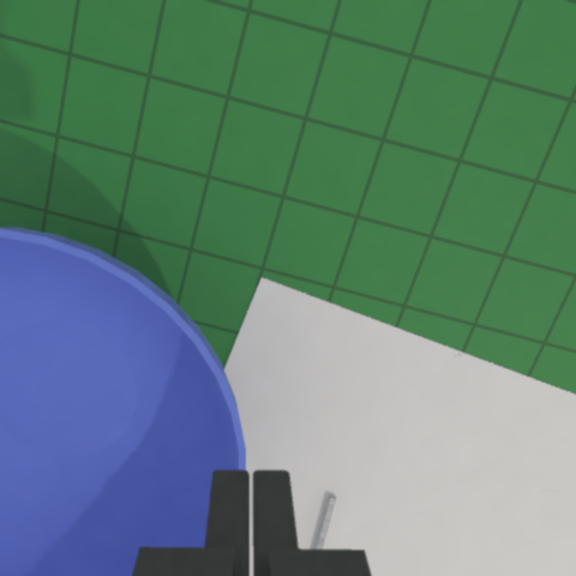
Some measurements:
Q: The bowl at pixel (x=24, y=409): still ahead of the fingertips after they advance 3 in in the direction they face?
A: yes
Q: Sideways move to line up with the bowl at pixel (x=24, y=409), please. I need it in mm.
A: 117 mm left
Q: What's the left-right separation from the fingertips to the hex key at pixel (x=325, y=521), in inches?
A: 1.7 in right
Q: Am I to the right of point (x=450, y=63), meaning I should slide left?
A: no
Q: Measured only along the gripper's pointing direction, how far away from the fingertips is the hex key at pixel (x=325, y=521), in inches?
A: 5.9 in
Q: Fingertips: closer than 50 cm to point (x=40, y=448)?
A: yes
